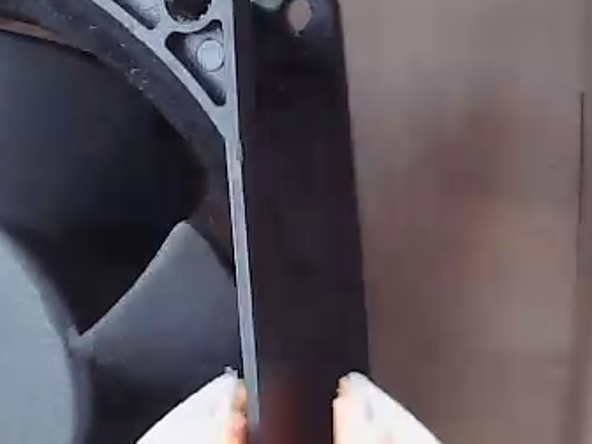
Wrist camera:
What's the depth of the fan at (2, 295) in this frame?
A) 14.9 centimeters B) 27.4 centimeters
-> A
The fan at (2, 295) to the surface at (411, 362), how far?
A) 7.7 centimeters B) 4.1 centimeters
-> A
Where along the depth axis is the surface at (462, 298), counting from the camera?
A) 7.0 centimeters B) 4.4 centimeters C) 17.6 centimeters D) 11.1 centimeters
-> C
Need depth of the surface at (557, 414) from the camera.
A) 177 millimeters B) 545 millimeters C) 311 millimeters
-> A
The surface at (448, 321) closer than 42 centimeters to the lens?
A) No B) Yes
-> B
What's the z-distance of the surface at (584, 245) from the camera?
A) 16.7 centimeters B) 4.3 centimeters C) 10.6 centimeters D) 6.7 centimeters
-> A
